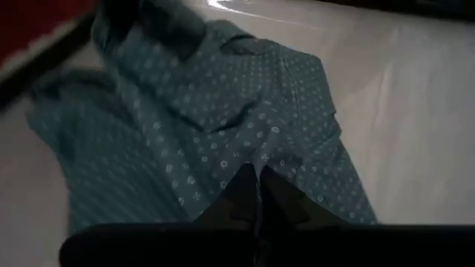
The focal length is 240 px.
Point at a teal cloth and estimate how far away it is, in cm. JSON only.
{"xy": [236, 110], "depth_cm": 18.8}
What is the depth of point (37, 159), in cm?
23.3
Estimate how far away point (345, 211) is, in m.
0.174
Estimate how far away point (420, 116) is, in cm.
23.3
